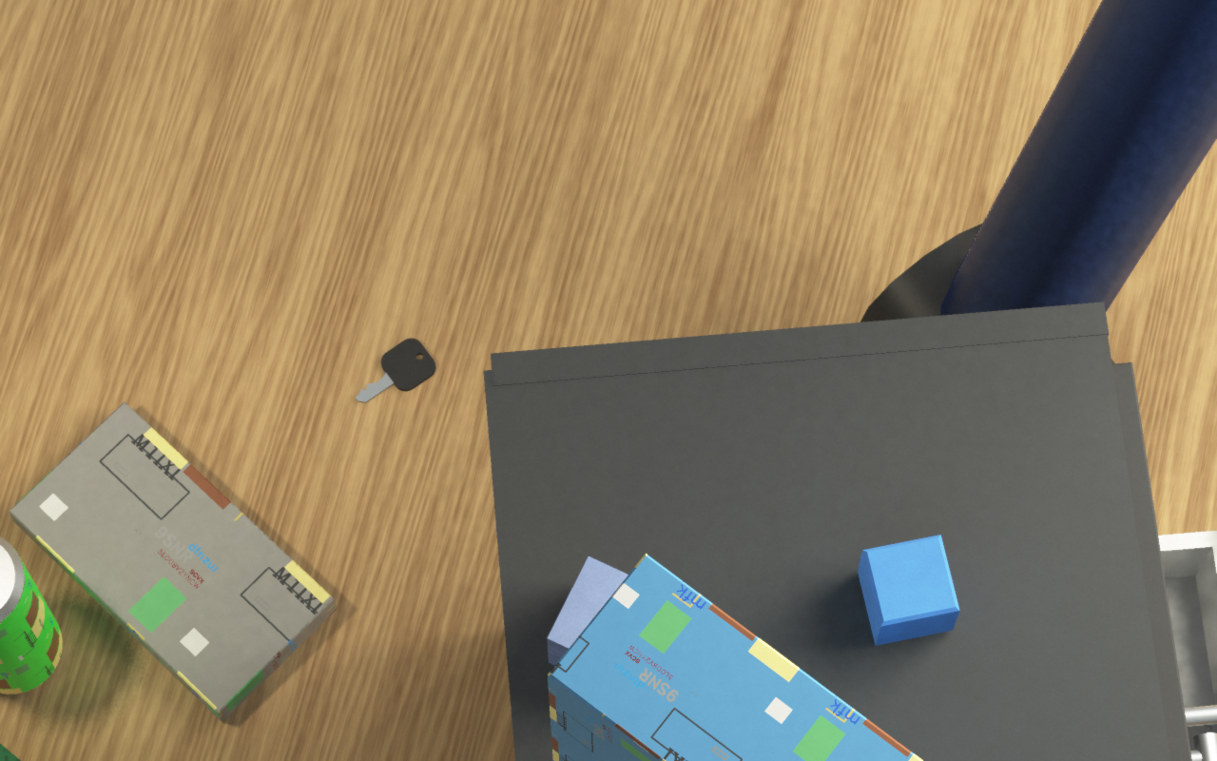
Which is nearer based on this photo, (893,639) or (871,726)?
(871,726)

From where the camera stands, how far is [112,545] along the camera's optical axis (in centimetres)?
181.3

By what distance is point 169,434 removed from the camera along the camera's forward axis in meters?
1.86

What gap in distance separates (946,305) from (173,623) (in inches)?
17.60

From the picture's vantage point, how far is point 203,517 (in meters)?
1.82

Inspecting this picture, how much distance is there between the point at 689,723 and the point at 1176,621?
27.00 inches

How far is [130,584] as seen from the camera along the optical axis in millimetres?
1805

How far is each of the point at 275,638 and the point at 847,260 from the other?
1.262ft

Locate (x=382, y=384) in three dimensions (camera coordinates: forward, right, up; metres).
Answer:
(1.864, -0.125, -0.002)

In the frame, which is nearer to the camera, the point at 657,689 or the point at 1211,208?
the point at 657,689

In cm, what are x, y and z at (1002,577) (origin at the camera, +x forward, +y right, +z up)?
(138.2, 16.1, -8.1)

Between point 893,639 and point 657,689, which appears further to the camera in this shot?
point 893,639

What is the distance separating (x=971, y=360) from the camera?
1.41 meters

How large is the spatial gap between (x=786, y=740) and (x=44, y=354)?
88.2cm

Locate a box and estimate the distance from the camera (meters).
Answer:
[173,561], 1.810 meters

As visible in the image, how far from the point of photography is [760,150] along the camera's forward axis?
191.4cm

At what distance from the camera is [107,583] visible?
180.6cm

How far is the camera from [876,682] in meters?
1.37
